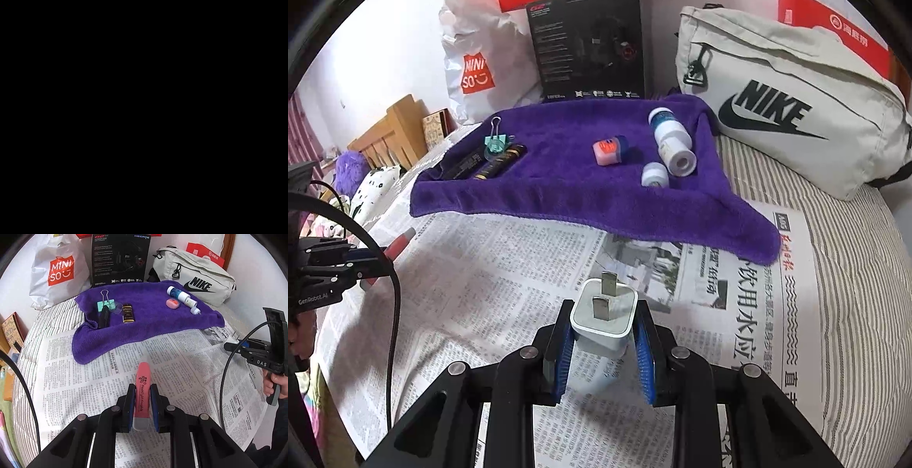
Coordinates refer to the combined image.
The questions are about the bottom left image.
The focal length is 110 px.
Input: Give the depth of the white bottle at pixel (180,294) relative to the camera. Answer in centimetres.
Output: 28.9 cm
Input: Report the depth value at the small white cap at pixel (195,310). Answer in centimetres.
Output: 25.7 cm
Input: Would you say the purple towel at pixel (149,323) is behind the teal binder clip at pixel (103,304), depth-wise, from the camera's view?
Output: no
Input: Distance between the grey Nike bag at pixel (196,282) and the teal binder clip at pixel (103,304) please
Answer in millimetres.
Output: 354 mm
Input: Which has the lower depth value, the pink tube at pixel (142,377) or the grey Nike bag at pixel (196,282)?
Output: the pink tube
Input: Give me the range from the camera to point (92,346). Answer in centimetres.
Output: 15.4 cm
